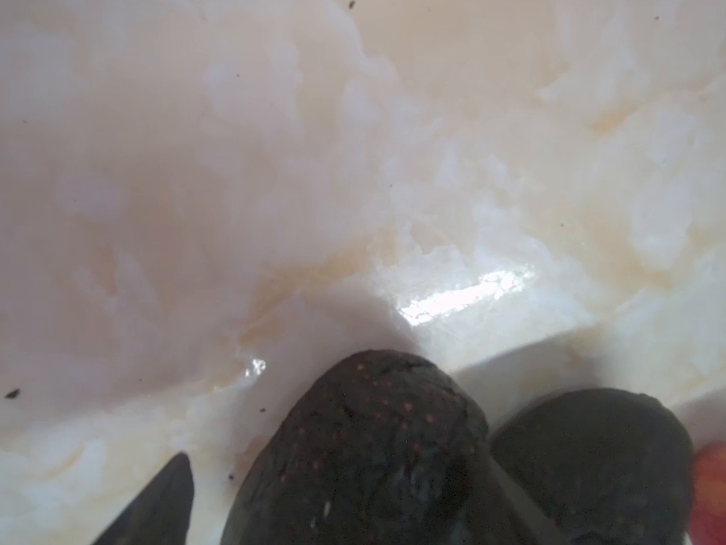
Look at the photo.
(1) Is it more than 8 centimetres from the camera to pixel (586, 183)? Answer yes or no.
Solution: yes
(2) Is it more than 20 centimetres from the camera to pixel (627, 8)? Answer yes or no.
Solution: no
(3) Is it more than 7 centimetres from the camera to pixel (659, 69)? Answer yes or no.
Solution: yes
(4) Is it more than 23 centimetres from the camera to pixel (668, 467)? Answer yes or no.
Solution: no
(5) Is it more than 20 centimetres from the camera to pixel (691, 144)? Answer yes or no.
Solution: no
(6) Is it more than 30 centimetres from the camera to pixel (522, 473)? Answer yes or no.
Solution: no
